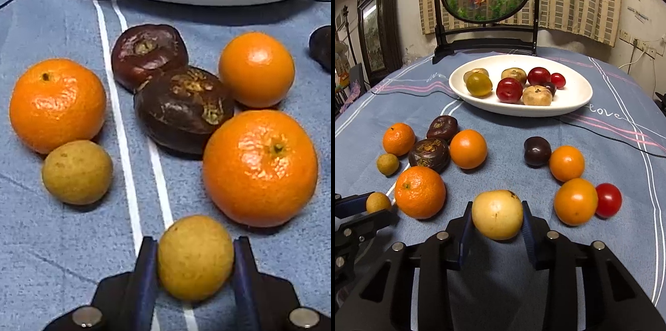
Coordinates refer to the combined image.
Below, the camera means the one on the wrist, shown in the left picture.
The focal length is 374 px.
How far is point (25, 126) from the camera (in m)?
0.145
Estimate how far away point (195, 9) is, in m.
0.248
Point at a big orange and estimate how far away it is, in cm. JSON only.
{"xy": [260, 168], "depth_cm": 12.8}
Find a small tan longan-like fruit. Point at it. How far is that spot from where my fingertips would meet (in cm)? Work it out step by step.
Where the fingertips would meet: at (192, 249), depth ≈ 13.1 cm
Small tan longan-like fruit: at (194, 256), depth ≈ 10.8 cm
Ahead = object depth − fingertip depth = 10.8 − 13.1 = -2.3 cm
Right of the fingertips ≈ 0.1 cm
Down from the fingertips ≈ -0.4 cm
Distance = √(ahead² + right² + down²) = √((-2.3)² + 0.1² + (-0.4)²) = 2.3 cm
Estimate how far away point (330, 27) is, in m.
0.217
